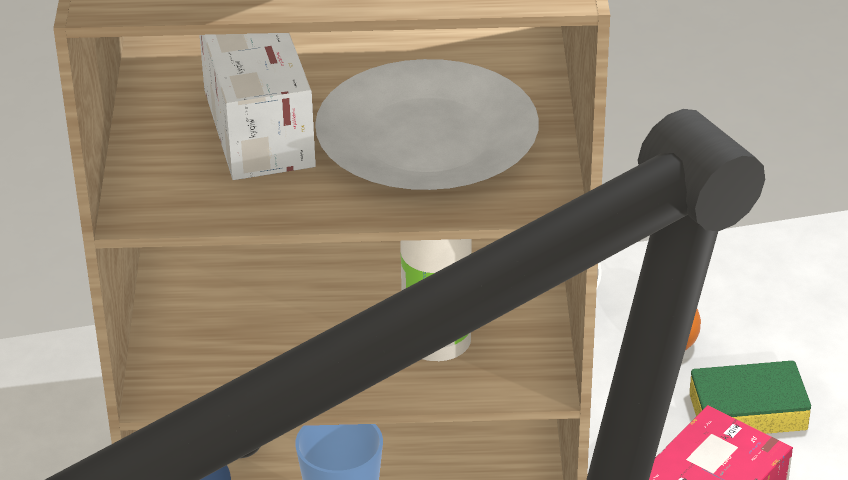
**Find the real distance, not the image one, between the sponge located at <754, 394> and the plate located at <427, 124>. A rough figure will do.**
Around 0.5 m.

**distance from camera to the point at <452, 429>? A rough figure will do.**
Its depth is about 2.0 m.

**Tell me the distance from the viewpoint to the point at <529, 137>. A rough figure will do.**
Its depth is about 1.7 m.

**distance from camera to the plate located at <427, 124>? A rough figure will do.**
The depth is 1.8 m.

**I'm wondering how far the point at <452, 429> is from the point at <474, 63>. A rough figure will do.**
Close to 0.4 m.

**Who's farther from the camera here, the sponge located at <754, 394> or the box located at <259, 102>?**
The sponge is more distant.

